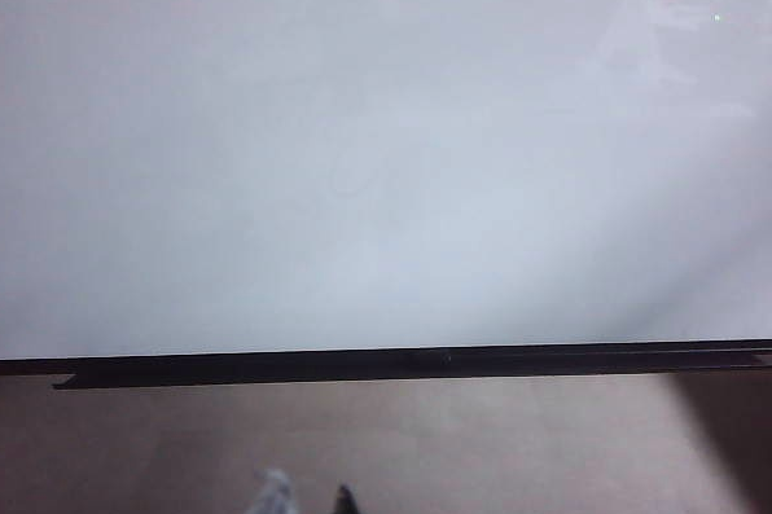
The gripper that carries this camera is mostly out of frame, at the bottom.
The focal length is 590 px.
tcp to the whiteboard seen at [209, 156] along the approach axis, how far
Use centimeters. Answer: 36.7
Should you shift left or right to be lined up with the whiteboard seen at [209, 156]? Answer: left
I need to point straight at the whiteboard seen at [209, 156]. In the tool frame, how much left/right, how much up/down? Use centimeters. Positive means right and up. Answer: (-11.5, -5.9)
